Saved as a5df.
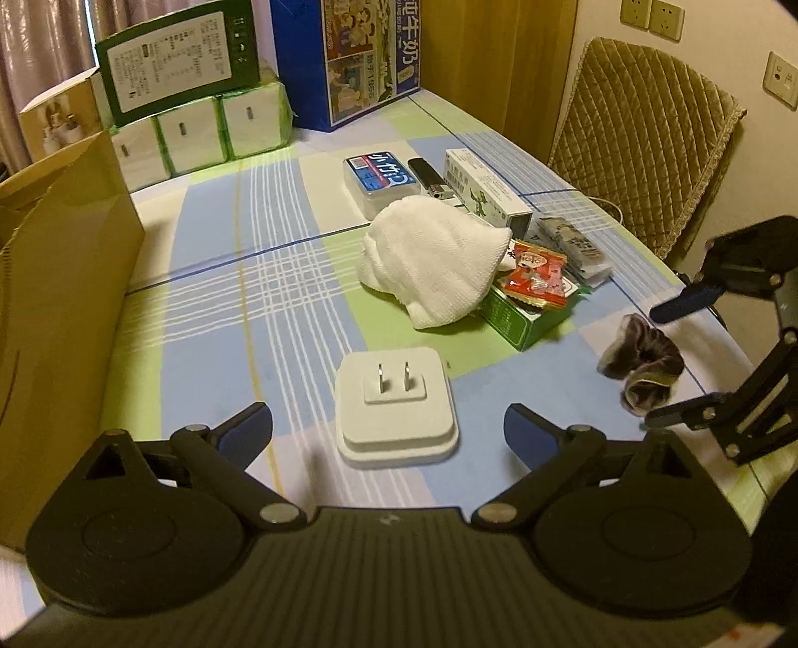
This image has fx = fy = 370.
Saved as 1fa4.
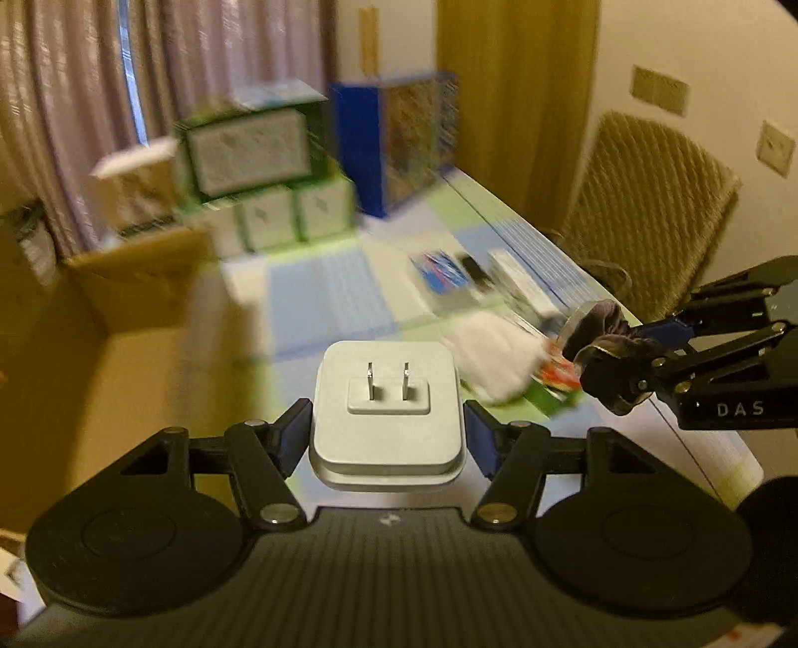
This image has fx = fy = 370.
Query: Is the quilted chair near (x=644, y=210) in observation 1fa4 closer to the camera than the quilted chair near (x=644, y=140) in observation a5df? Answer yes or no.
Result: no
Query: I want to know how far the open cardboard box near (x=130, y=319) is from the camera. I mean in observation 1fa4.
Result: about 0.394 m
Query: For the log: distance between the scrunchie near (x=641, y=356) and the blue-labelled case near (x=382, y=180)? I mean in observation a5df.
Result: about 0.267 m
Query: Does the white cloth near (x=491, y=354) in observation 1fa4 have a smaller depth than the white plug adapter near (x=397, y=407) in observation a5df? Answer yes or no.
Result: no
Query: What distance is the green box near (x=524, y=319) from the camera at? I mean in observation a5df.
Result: about 0.228 m
